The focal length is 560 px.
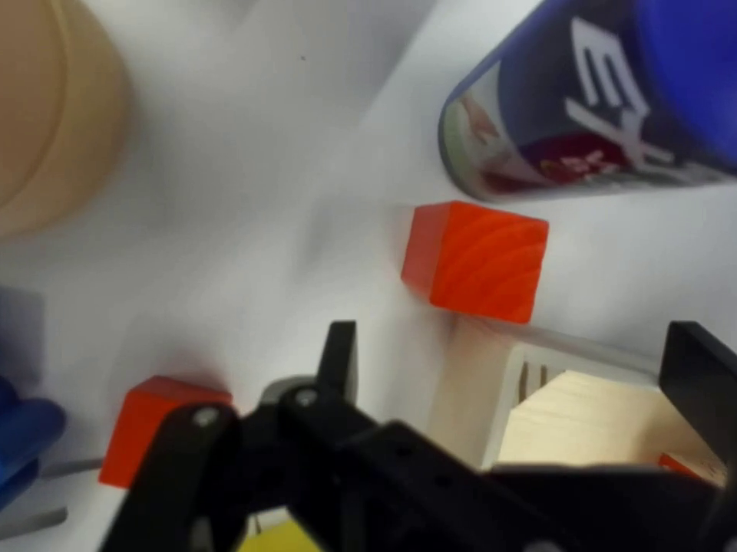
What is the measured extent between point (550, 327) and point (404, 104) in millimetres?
103

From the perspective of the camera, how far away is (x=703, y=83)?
0.238 ft

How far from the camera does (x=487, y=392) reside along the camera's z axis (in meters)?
0.165

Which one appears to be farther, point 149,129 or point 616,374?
point 149,129

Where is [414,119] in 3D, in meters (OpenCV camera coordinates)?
(0.017, -0.057, 0.206)

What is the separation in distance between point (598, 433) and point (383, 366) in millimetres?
93

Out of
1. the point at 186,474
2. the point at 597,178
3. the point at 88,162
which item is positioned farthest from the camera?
the point at 88,162

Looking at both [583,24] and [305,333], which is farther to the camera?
[305,333]

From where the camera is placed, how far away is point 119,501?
206 millimetres

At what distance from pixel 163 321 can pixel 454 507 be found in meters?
0.153

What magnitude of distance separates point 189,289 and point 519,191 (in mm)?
119

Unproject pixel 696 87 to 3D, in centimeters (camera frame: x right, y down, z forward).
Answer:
(4.4, -2.5, 7.3)

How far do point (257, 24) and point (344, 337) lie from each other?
0.121 metres

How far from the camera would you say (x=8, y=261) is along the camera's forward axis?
0.198m

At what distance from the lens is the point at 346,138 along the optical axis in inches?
8.04

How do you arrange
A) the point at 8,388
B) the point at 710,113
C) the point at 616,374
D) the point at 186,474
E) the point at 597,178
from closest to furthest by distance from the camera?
1. the point at 710,113
2. the point at 186,474
3. the point at 597,178
4. the point at 616,374
5. the point at 8,388

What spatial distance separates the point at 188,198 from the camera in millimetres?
201

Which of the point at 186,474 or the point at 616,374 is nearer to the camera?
the point at 186,474

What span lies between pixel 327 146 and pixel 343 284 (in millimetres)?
50

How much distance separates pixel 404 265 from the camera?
20.8cm

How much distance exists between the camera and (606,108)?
0.089m

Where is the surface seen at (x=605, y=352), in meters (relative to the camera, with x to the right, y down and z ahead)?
(0.081, 0.026, 0.188)

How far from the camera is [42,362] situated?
0.202 meters
